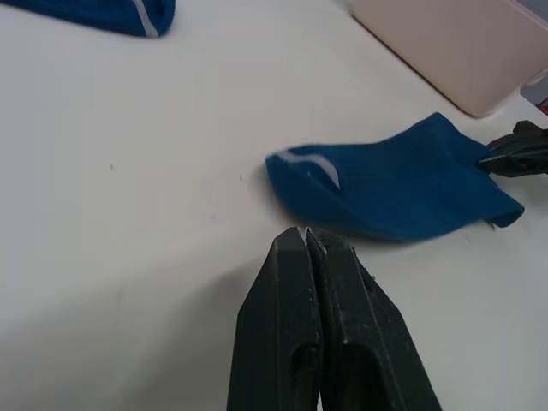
what is distance of the spot at (413, 71) to the camera
[inches]
Answer: Roughly 15.9 inches
From this vantage point, how far off is the spot at (252, 158)? [inches]
Answer: Roughly 7.0 inches
What depth does the camera see the spot at (428, 193) at? [inches]
Answer: Roughly 8.0 inches
Depth difference? the spot at (493, 191) vs. the spot at (319, 158). [inches]
Answer: Roughly 2.5 inches
Taking the spot at (174, 335) as the closer one, how much farther is the spot at (216, 213)? [inches]
Answer: Roughly 1.5 inches
Measure the spot at (252, 158) to the spot at (493, 191), straight line. [inches]
Answer: Roughly 6.5 inches
